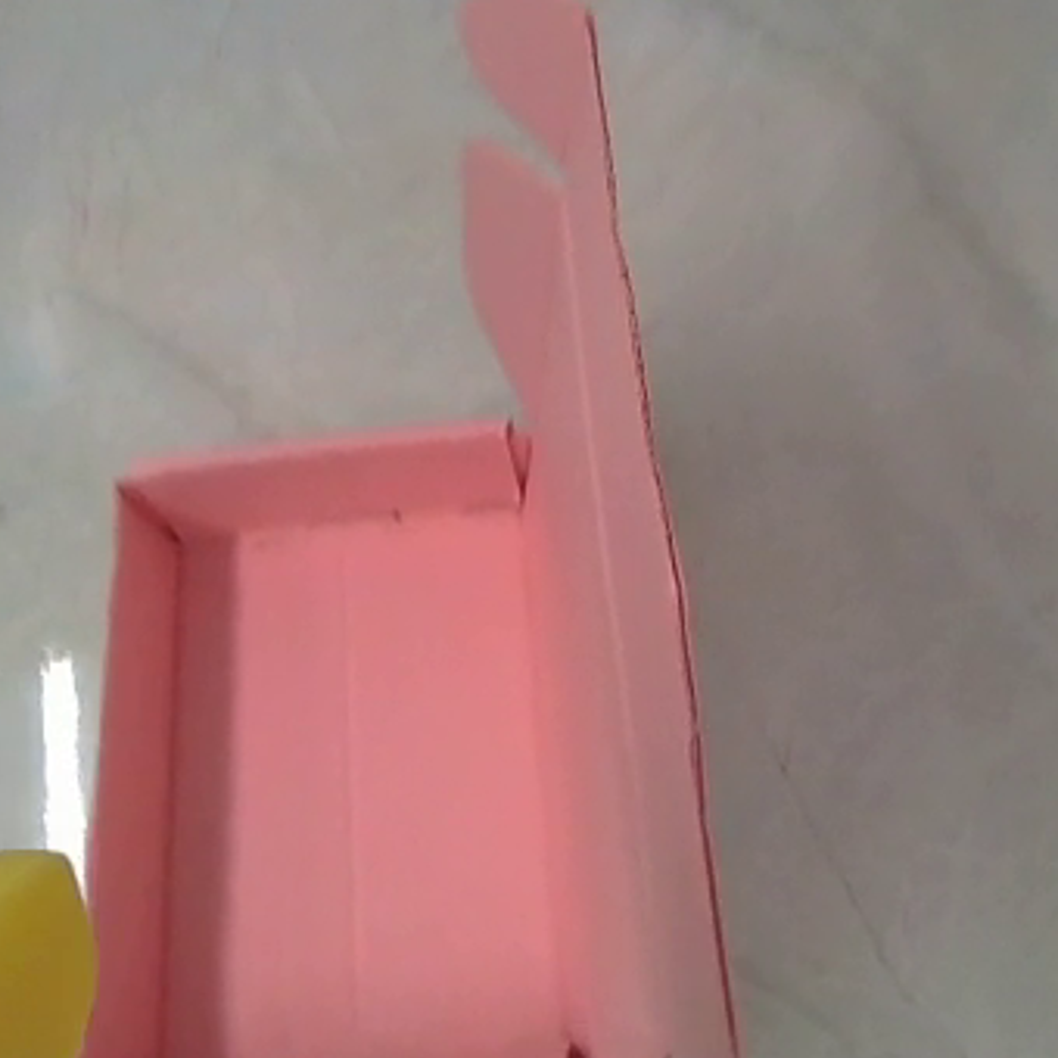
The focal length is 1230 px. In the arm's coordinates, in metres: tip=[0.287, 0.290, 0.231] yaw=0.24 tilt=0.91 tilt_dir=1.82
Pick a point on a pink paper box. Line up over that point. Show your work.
Pink paper box: at (406, 872)
Going straight down, the gripper lands at: (610, 1005)
Offset right in the picture ≈ -0.051 m
Offset up in the picture ≈ 0.031 m
Picture right, in the arm's axes = (cos(yaw), sin(yaw)) = (cos(0.24), sin(0.24)) = (0.971, 0.238)
Picture up, in the arm's axes = (-sin(yaw), cos(yaw)) = (-0.238, 0.971)
Move = offset right × picture right + offset up × picture up = -0.051 × (0.971, 0.238) + 0.031 × (-0.238, 0.971) = (-0.057, 0.018) m
New position = tip + move = (0.287, 0.290) + (-0.057, 0.018) = (0.230, 0.308) m
Distance to move = √((-0.057)² + 0.018²) = 0.060 m
Lined up to begin with (within 0.02 m)? 0.060 ≥ 0.02, so no
